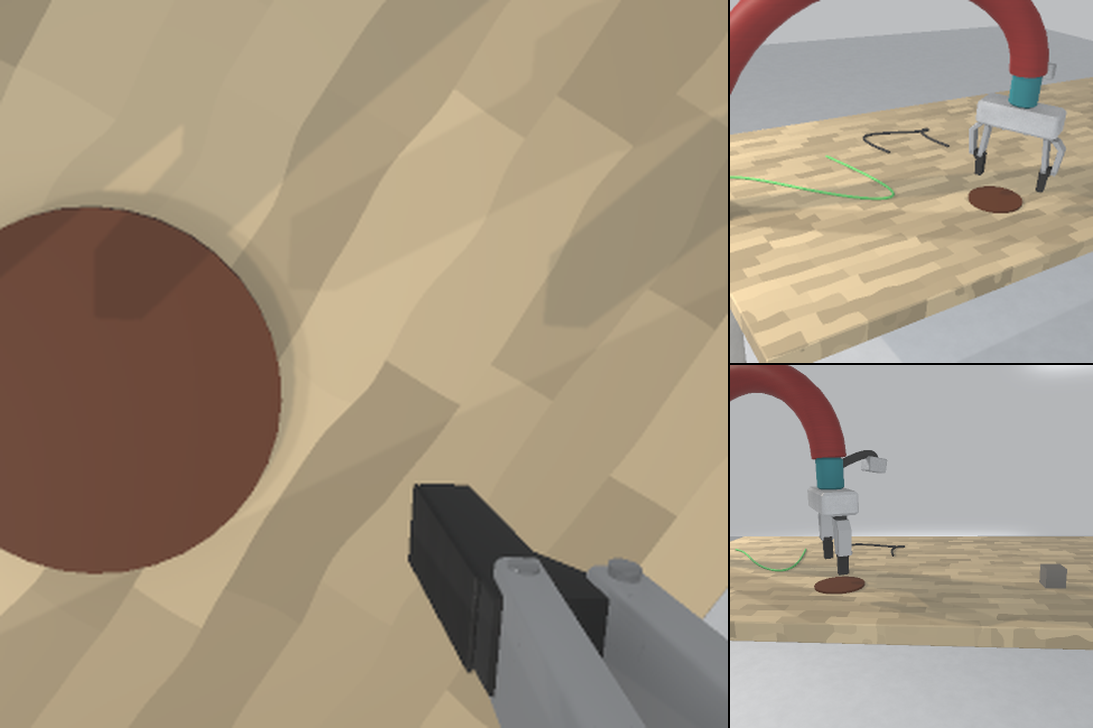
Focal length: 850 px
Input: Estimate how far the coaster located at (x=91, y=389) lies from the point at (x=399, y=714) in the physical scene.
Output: 11.5 centimeters.
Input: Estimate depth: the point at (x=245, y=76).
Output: 18.4 centimeters.
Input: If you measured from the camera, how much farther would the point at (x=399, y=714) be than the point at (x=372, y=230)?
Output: 3.3 centimeters.
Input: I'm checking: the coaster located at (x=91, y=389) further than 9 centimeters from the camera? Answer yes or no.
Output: Yes.
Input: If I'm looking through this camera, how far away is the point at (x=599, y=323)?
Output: 21.3 centimeters.
